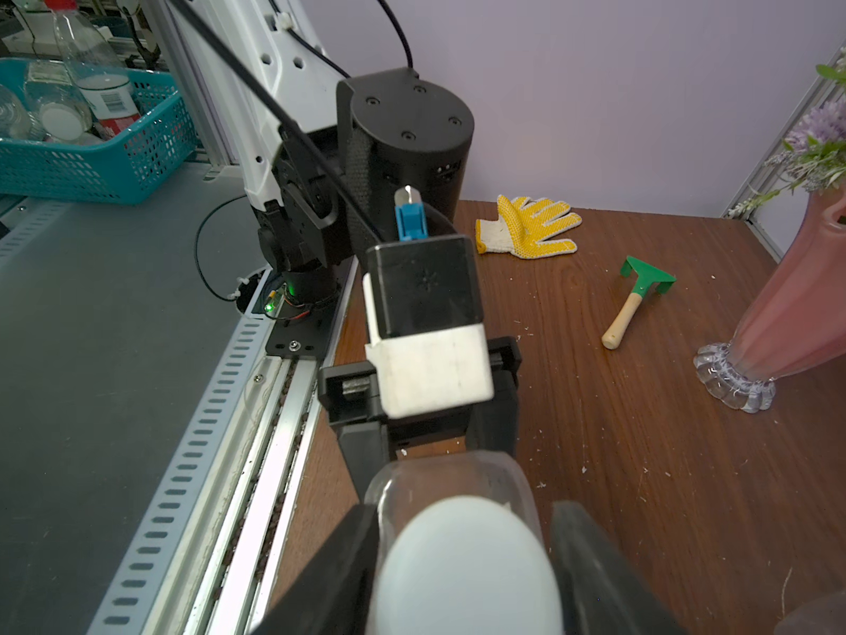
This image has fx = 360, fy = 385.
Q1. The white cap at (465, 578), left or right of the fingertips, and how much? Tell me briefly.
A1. About 0.003 metres right.

